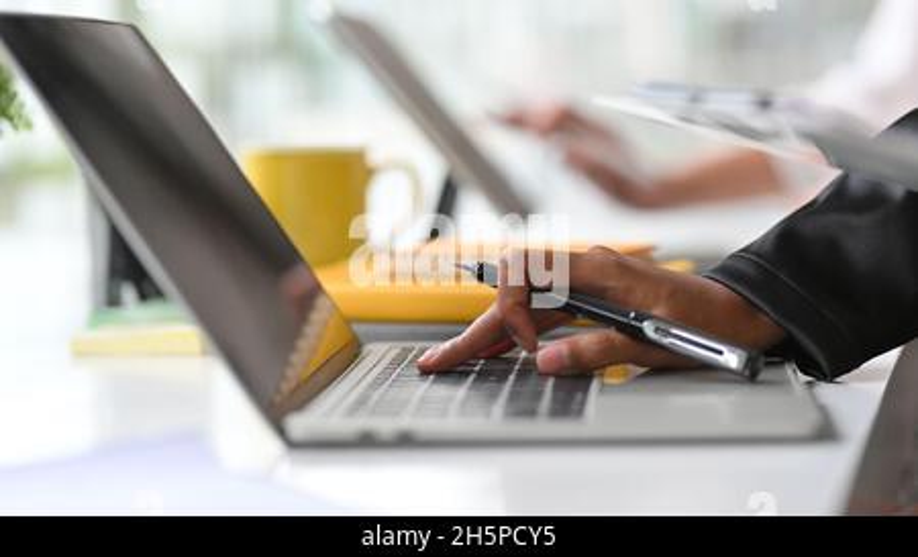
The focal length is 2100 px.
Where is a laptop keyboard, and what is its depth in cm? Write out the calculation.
Position in the image: (470, 390)
Endpoints: (360, 390), (588, 392)
Size in pixels = √((588 − 360)² + (392 − 390)²) = 228 px
True size ≈ 10.2 cm
Depth = focal length × true size / size in pixels = 2100 × 10.2 / 228 = 93.9 cm
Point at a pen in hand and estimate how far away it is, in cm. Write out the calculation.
Position in the image: (641, 329)
Endpoints: (462, 268), (759, 370)
Size in pixels = √((759 − 462)² + (370 − 268)²) = 314 px
True size ≈ 14.2 cm
Depth = focal length × true size / size in pixels = 2100 × 14.2 / 314 = 95.0 cm
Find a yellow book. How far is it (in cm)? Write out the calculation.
Position in the image: (427, 292)
Endpoints: (337, 300), (688, 264)
Size in pixels = √((688 − 337)² + (300 − 264)²) = 353 px
True size ≈ 19.1 cm
Depth = focal length × true size / size in pixels = 2100 × 19.1 / 353 = 113.6 cm
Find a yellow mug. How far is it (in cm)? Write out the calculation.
Position in the image: (321, 194)
Endpoints: (249, 180), (419, 211)
Size in pixels = √((419 − 249)² + (211 − 180)²) = 173 px
True size ≈ 11.2 cm
Depth = focal length × true size / size in pixels = 2100 × 11.2 / 173 = 136.0 cm
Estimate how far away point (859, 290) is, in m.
1.007
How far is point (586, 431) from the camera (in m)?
0.875
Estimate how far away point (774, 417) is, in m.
0.881
